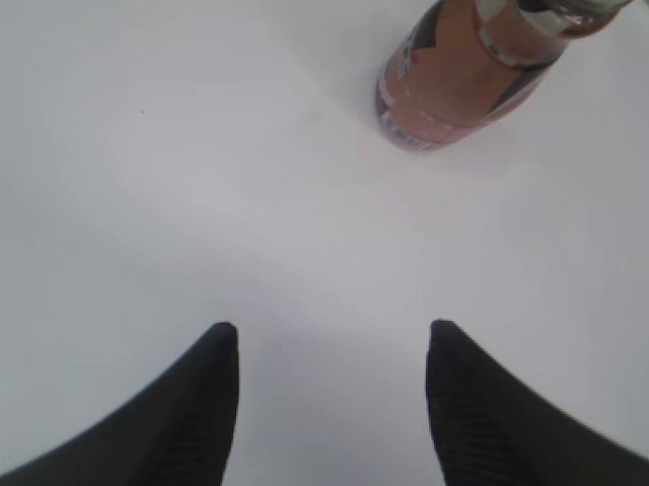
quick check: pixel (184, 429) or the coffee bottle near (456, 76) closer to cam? pixel (184, 429)
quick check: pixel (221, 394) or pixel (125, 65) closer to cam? pixel (221, 394)
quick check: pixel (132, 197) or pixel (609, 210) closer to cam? pixel (132, 197)
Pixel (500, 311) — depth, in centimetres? roughly 28.3 cm
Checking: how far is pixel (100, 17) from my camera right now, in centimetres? roughly 25.3 cm
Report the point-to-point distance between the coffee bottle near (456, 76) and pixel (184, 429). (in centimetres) roughly 16.1 cm
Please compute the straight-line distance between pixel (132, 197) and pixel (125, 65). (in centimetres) roughly 6.7 cm
